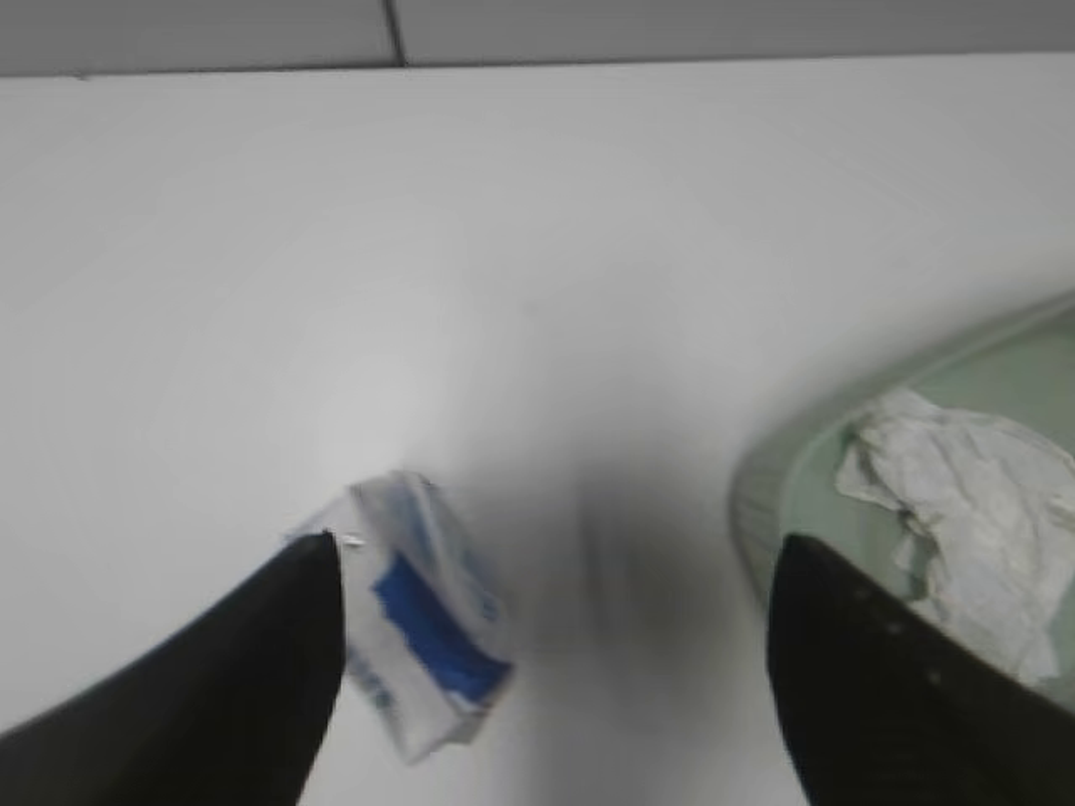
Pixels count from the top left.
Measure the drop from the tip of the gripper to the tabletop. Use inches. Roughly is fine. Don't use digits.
Eight inches.
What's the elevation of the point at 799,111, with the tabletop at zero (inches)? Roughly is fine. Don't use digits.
Zero inches.
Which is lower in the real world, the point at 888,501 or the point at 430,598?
The point at 888,501.
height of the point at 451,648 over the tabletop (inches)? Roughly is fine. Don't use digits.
Four inches.
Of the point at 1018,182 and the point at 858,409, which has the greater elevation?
The point at 858,409.
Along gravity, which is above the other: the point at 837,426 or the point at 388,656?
The point at 388,656.
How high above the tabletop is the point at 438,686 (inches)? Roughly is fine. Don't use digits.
Four inches.
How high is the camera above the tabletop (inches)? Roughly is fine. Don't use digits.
Twelve inches.
